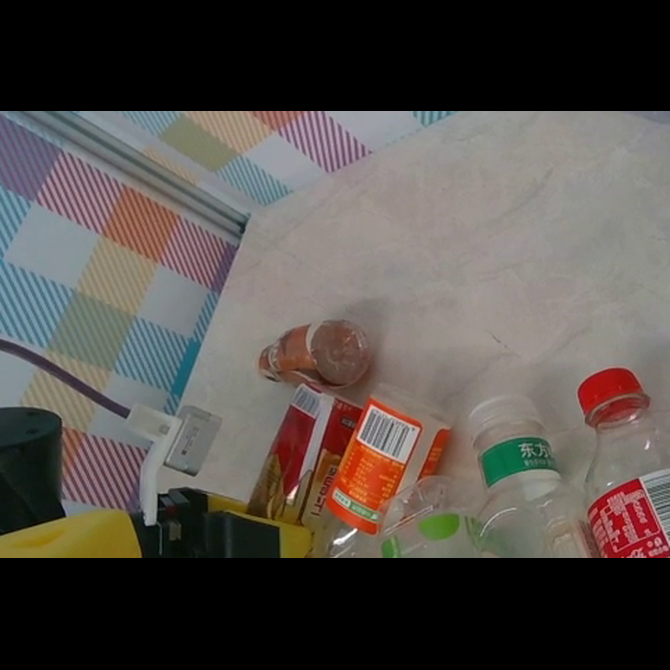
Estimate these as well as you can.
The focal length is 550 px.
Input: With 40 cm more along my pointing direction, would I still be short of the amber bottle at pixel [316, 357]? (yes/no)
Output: no
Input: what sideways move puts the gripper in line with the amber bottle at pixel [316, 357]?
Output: left 6.8 cm
